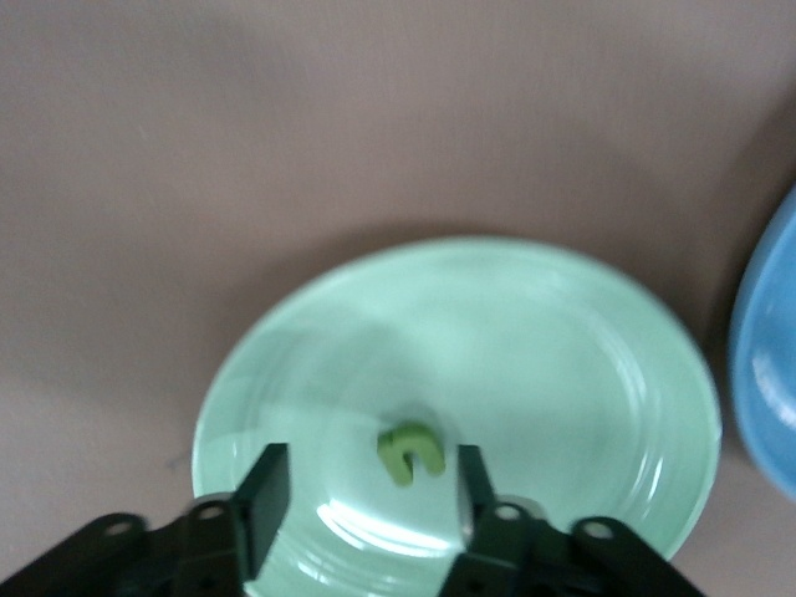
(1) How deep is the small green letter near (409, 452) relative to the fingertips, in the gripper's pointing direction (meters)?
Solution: Measured along the approach axis, the fingertips are short of the small green letter near (409, 452) by 0.035m.
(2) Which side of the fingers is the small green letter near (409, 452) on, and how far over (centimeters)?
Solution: The horizontal offset in the image from the tool tip to the small green letter near (409, 452) is 1.3cm right.
